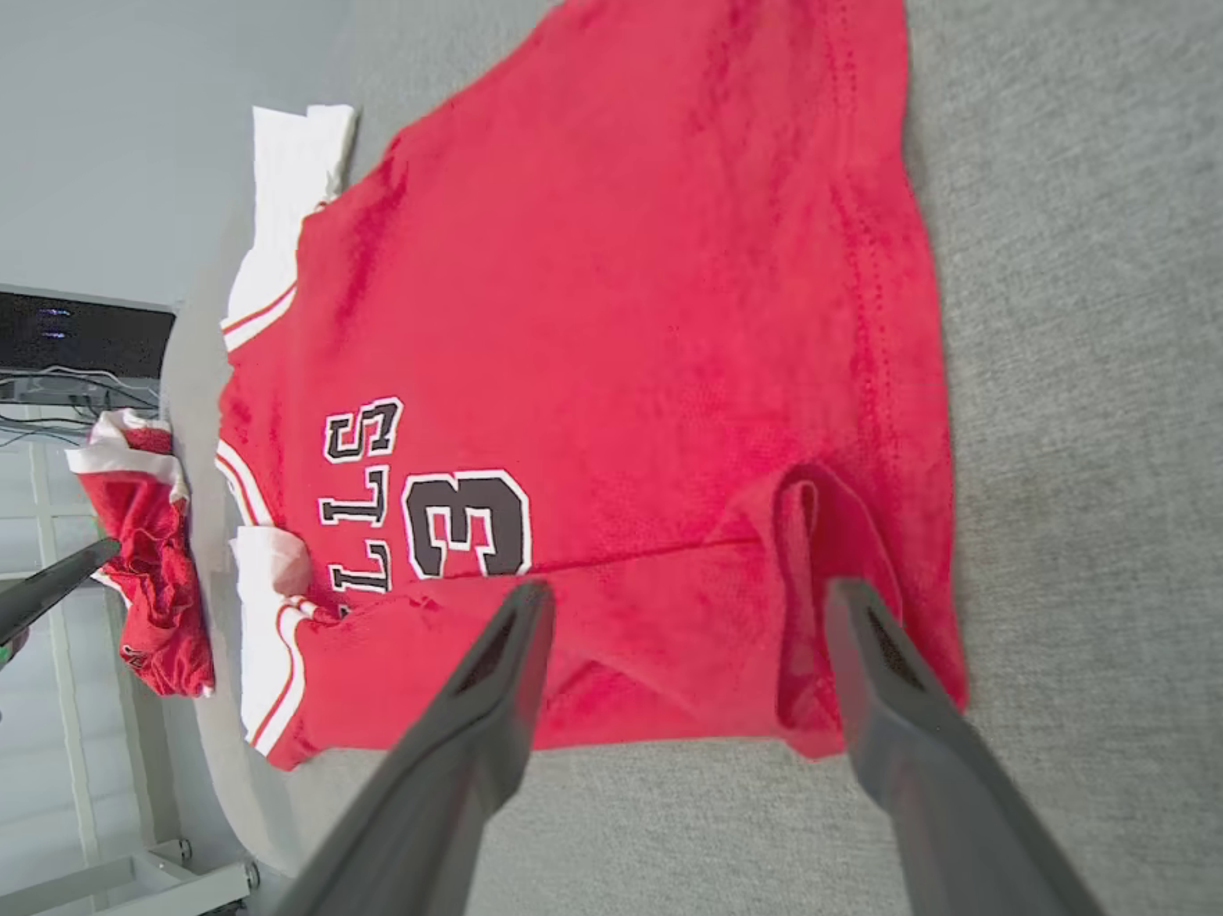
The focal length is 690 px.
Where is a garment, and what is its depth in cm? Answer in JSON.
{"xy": [128, 467], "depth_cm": 49.7}
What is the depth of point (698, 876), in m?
0.198
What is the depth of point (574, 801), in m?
0.230
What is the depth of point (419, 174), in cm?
25.1
